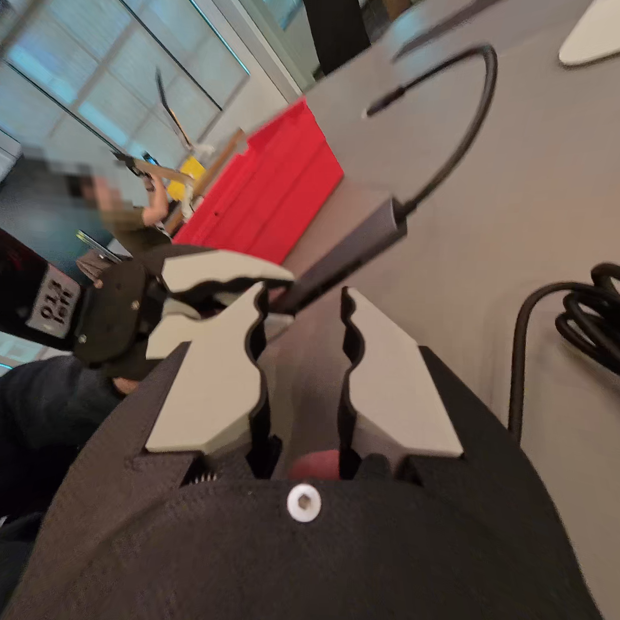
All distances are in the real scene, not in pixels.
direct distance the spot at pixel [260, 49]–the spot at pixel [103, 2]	78 in
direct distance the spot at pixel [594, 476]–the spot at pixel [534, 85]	11 in
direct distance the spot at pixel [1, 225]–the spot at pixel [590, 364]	162 in
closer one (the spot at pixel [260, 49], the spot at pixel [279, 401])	the spot at pixel [279, 401]
